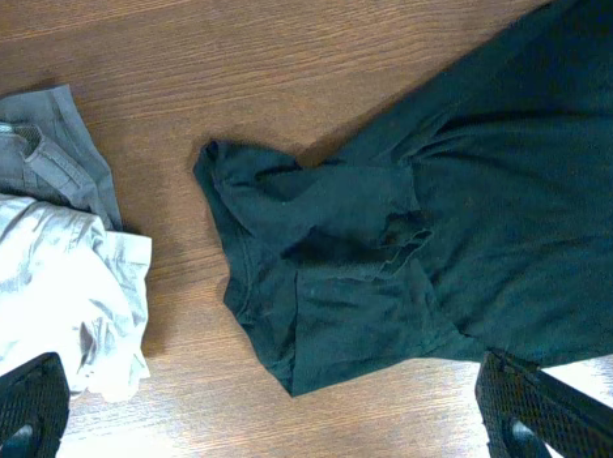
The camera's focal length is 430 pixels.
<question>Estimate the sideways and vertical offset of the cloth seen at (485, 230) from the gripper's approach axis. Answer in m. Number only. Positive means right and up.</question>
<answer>(0.199, -0.110)</answer>
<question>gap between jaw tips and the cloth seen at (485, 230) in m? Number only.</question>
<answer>0.366</answer>
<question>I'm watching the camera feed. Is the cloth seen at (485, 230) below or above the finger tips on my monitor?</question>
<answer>above</answer>
